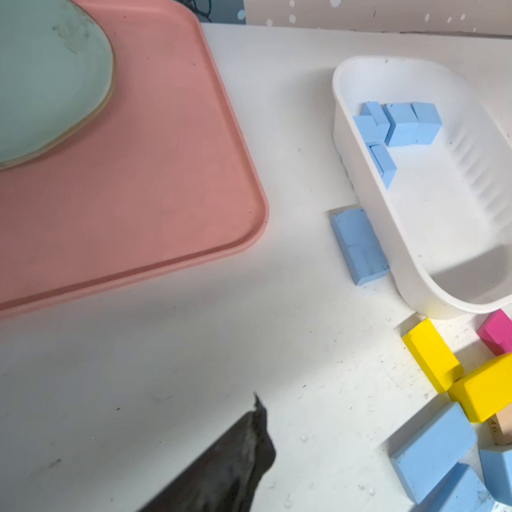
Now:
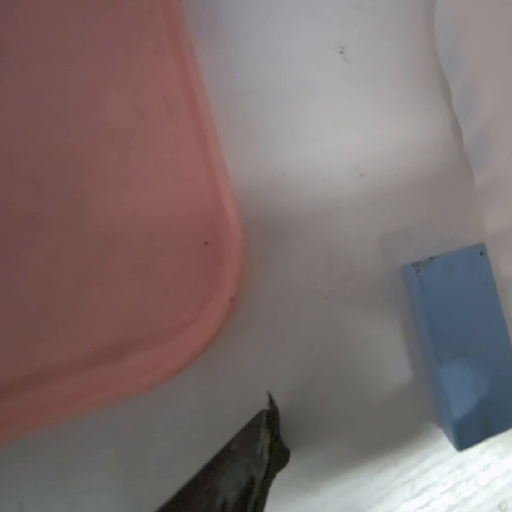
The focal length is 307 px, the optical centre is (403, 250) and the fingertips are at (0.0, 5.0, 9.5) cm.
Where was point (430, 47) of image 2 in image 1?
[334, 148]
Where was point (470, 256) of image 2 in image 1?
[357, 211]
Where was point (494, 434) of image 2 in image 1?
[373, 272]
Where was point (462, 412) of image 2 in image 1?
[359, 264]
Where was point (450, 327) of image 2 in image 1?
[351, 235]
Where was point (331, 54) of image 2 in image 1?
[295, 151]
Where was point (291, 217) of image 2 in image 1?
[282, 205]
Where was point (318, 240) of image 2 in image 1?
[294, 212]
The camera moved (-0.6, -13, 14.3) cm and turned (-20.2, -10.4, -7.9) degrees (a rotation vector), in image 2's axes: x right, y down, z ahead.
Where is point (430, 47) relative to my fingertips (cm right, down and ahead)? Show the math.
Match in image 1: (334, 148)
Lens distortion: small, but non-square pixels can throw off triangulation
Depth by eye ≈ 12.3 cm
Right of the camera ≈ 1.1 cm
Down from the camera ≈ -7.6 cm
From the fingertips = (right, down, depth) − fingertips = (1.1, -7.6, 12.3) − (0.0, 5.0, 9.5) = (1.1, -12.6, 2.8) cm
Between the fingers? no
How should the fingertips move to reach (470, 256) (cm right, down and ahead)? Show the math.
Match in image 1: (357, 211)
Lens distortion: small
Without the rotation = (357, 211) rotated by (20.2, 10.4, 7.9) degrees = (426, 89)
Shift in y = 89 − 256 = -167 px
Pixels from centre = 89 − 250 = -161 px
Depth = (focal length × move down − pixels from centre × move ahead) ÷ shift = (307 × (-13) − (-161) × 14.3) ÷ (-167) = (-3991 − (-2302.3)) ÷ (-167) = -1688.7 ÷ (-167) = 10.1 cm
Right of the camera = (x − centre x) × depth ÷ focal length = (470 − 403) × 10.1 ÷ 307 = 2.2 cm
Down from the camera = (y − centre y) × depth ÷ focal length = (256 − 250) × 10.1 ÷ 307 = 0.2 cm
From the fingertips = (right, down, depth) − fingertips = (2.2, 0.2, 10.1) − (0.0, 5.0, 9.5) = (2.2, -4.8, 0.6) cm
Between the fingers? no
